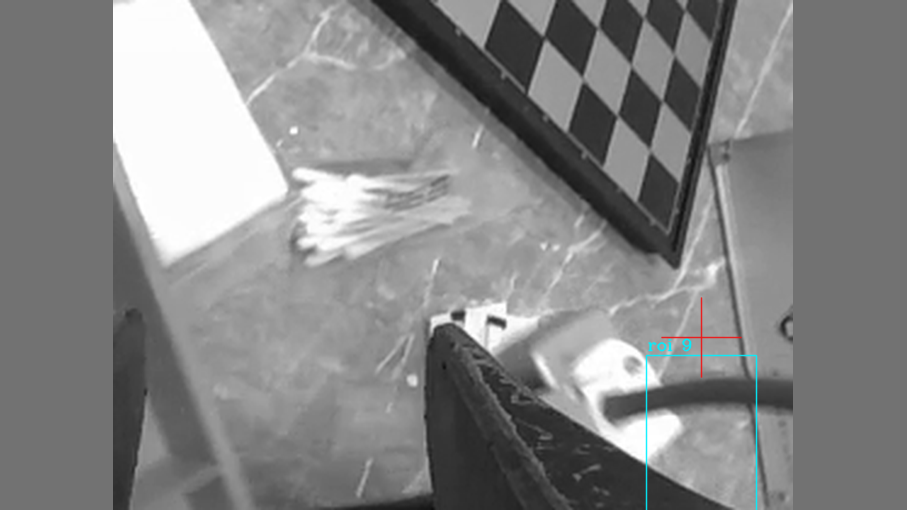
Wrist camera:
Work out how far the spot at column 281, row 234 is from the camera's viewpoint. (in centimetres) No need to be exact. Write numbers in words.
thirty-nine centimetres
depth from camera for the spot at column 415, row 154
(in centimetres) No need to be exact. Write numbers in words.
forty-six centimetres
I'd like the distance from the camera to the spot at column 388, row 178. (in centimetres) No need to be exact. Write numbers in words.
forty-four centimetres
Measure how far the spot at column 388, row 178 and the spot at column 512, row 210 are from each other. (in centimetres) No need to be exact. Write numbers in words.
nine centimetres
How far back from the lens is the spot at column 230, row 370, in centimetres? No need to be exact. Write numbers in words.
thirty-seven centimetres
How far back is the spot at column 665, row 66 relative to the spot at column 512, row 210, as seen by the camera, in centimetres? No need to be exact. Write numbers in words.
eight centimetres
